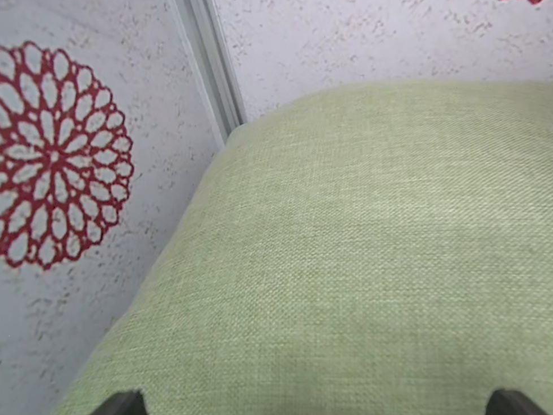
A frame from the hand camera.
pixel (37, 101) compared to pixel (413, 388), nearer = pixel (413, 388)
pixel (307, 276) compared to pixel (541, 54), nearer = pixel (307, 276)
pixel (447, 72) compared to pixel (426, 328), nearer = pixel (426, 328)
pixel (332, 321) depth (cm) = 18.5
